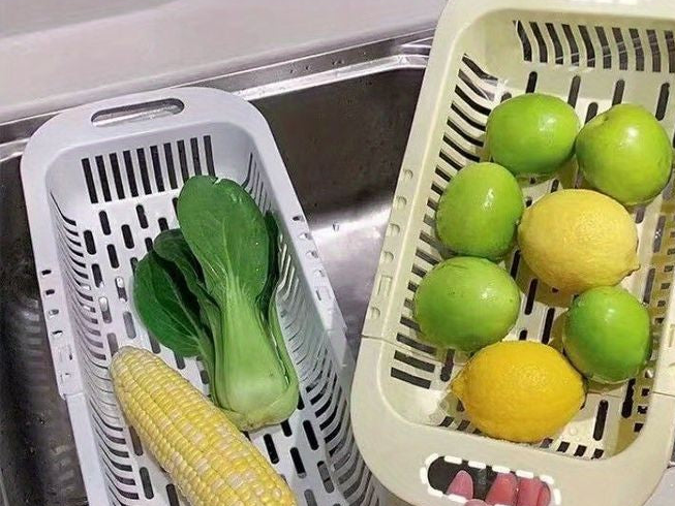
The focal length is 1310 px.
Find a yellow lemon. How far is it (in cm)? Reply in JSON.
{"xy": [519, 390], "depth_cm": 75.8}
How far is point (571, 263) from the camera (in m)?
0.793
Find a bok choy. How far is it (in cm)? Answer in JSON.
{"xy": [221, 299], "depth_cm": 92.4}
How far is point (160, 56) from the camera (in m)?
1.021
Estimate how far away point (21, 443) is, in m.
0.915
